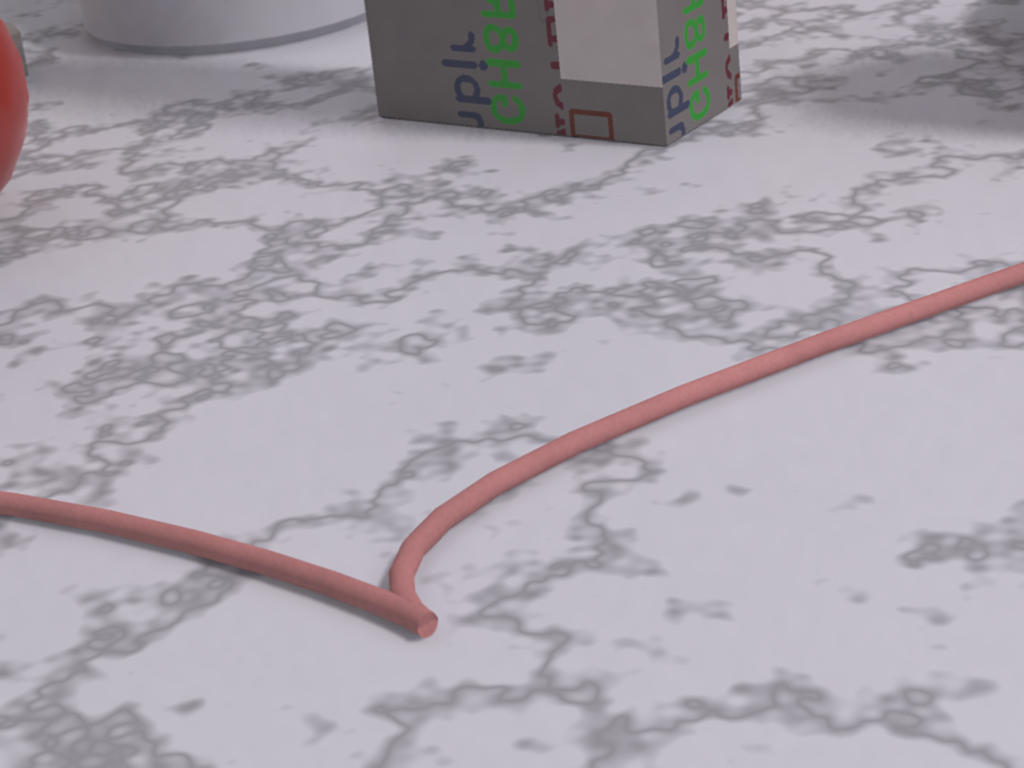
Q: I'd like the distance from the camera to point (463, 77).
A: 23.1 inches
Q: How far does the camera sit from point (979, 313)?
A: 17.6 inches
Q: how far away is point (578, 89) from the camera in this shot
A: 22.4 inches
Q: Tell me how far it is between point (751, 597) and point (578, 89).
A: 9.5 inches
Q: is point (352, 10) closer than 50 inches to the camera
A: Yes
Q: I want to know how far point (842, 27) is from the camera.
A: 25.4 inches
Q: what is distance of point (539, 180) to the camera
A: 21.5 inches
Q: Along the viewing direction, how far away is point (751, 597)?
A: 13.9 inches
